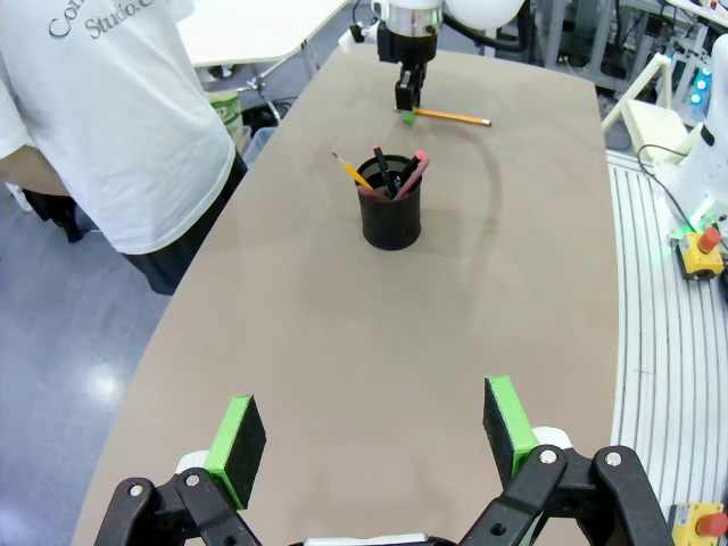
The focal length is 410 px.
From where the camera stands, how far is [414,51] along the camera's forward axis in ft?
1.870

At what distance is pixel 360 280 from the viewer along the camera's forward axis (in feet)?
1.775

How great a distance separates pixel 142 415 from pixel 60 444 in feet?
4.800

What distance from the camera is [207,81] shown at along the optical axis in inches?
110.16

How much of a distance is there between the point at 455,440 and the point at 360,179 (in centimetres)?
32.5

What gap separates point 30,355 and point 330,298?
2.007 m

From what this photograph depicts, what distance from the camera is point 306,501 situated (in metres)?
0.401

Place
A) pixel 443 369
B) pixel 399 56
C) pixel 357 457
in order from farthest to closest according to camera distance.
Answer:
pixel 399 56
pixel 443 369
pixel 357 457

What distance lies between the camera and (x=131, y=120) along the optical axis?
54.0 centimetres

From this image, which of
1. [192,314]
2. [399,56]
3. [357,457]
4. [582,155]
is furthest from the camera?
[582,155]

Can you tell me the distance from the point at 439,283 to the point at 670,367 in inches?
17.67

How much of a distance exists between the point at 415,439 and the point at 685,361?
522 millimetres

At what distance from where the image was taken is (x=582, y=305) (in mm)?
492

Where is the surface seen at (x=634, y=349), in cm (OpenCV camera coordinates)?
(44.8, 11.5, 58.5)

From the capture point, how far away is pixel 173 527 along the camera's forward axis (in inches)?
3.57

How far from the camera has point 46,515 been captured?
1.166 metres

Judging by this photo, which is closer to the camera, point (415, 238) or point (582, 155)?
point (415, 238)

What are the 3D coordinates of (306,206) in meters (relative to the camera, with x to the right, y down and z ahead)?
(-0.091, -0.113, 0.617)

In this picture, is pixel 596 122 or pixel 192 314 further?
pixel 596 122

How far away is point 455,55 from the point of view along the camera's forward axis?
82.1 centimetres

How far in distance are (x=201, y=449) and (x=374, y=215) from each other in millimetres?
357

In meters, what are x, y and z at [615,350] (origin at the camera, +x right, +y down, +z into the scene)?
(0.317, 0.089, 0.455)
